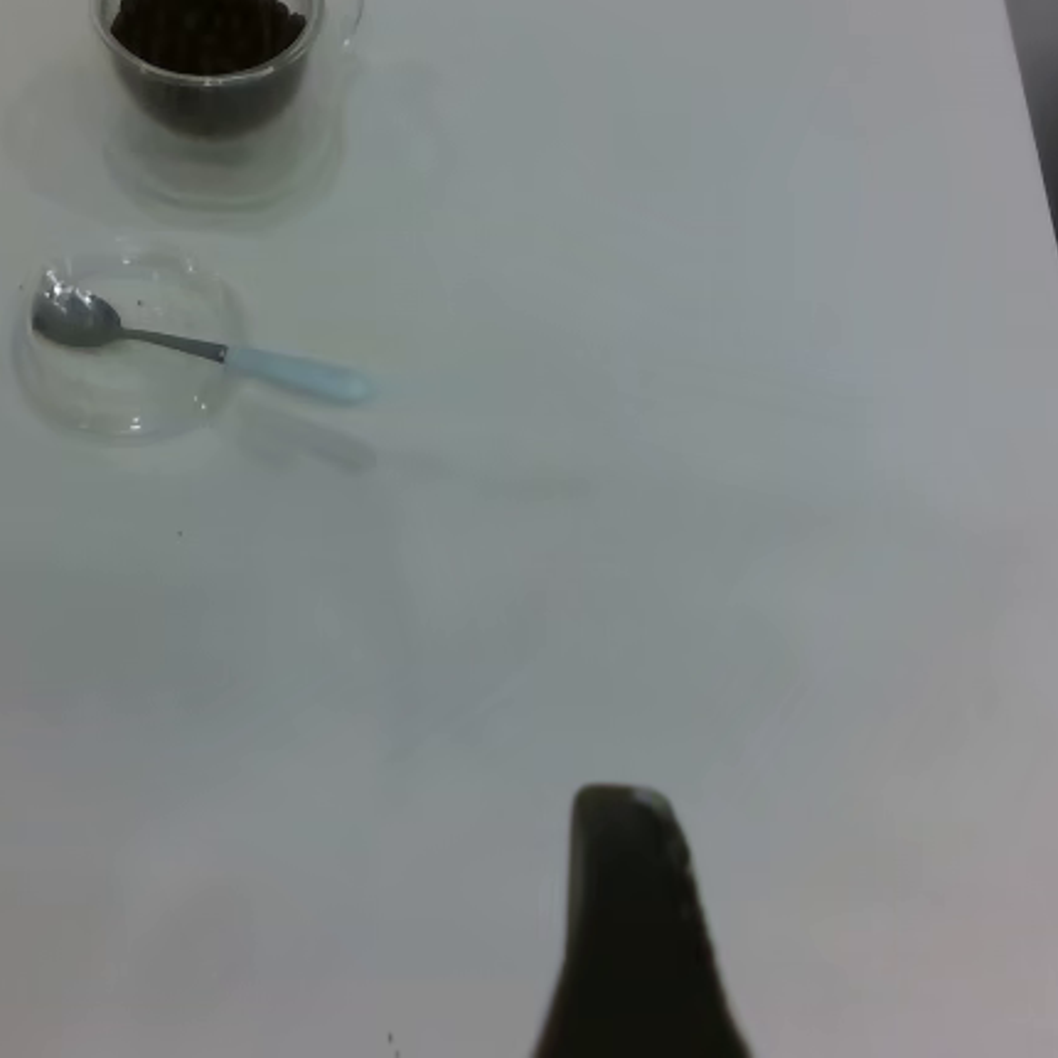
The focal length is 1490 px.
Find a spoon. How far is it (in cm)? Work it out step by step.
Position in the image: (72, 318)
Edge pixels: (32, 299), (343, 403)
Size in pixels = sqrt((343 - 32)^2 + (403 - 299)^2) = 328 px
True size: about 12.4 cm
Distance from the camera = focal length * true size / size in pixels = 1490 * 12.4 / 328 = 56.3 cm
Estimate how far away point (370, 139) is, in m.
0.620
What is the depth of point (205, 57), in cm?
58.3
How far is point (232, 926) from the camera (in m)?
0.452
